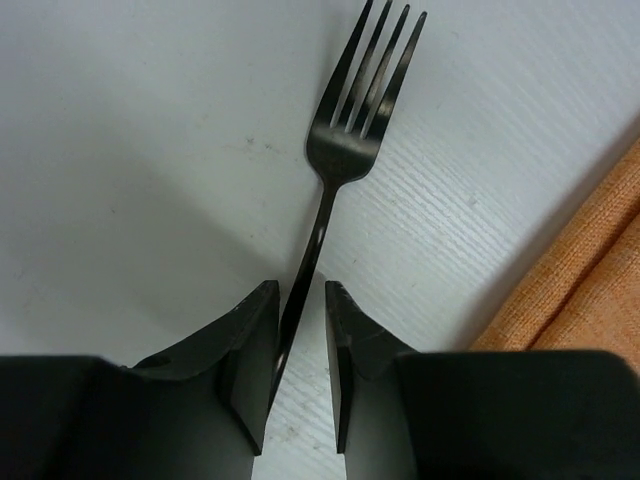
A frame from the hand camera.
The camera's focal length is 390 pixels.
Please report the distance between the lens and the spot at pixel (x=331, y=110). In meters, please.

0.136 m

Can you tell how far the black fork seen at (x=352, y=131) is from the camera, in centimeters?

13.9 cm

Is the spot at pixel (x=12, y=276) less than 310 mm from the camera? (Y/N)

Y

